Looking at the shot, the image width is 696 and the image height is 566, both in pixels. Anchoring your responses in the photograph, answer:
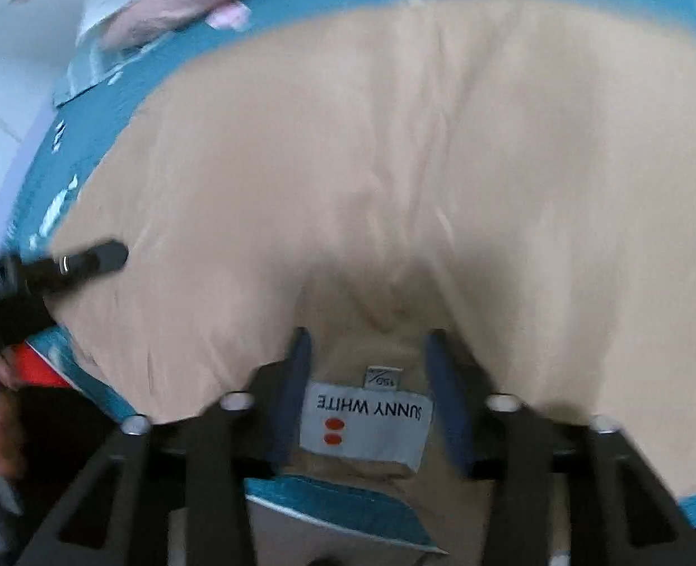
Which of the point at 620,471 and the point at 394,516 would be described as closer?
the point at 620,471

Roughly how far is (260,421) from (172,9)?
0.65 metres

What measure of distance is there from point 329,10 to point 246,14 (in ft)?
0.58

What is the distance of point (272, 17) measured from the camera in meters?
0.37

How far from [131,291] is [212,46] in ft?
1.38

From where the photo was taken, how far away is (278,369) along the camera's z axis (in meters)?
0.10

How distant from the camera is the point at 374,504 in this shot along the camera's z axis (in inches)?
6.28

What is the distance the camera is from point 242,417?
0.245ft

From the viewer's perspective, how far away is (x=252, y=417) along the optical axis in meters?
0.08

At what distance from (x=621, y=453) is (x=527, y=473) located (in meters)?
0.03

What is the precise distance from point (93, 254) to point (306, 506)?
18.8cm

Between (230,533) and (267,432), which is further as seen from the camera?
(267,432)

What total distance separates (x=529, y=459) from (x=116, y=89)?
0.79m

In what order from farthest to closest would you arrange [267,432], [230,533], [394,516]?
[394,516] → [267,432] → [230,533]

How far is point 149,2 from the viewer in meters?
0.39

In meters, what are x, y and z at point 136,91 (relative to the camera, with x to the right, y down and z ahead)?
(-0.370, -0.315, 0.443)

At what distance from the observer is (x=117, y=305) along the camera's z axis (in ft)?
0.58

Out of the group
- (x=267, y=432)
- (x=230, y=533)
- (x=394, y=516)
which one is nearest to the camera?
(x=230, y=533)

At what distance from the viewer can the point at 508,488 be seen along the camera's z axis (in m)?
0.05

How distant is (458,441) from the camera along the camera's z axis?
0.242 ft

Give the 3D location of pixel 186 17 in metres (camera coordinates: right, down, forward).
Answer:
(-0.284, -0.438, 0.407)

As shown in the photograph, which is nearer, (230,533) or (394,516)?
(230,533)

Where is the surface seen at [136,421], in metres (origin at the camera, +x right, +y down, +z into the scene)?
(-0.054, 0.036, 0.071)
